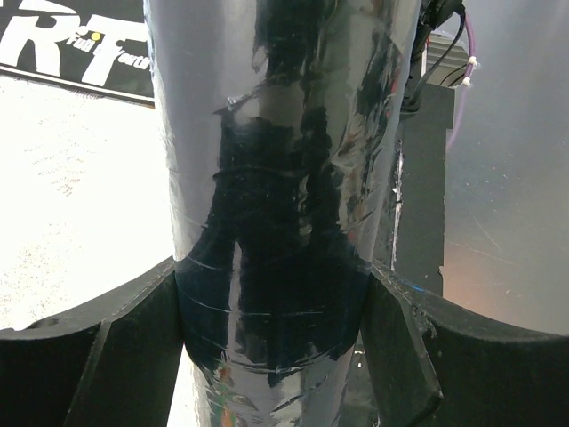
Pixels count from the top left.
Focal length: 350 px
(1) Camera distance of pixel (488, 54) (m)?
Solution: 0.484 meters.
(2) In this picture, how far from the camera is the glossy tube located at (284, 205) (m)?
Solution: 0.078 meters.
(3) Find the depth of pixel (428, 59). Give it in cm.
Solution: 47.9 centimeters.
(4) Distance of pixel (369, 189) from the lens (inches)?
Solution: 3.4 inches.
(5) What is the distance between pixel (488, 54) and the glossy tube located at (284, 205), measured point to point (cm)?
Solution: 55.0 centimeters.
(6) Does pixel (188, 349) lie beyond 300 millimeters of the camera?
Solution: No.
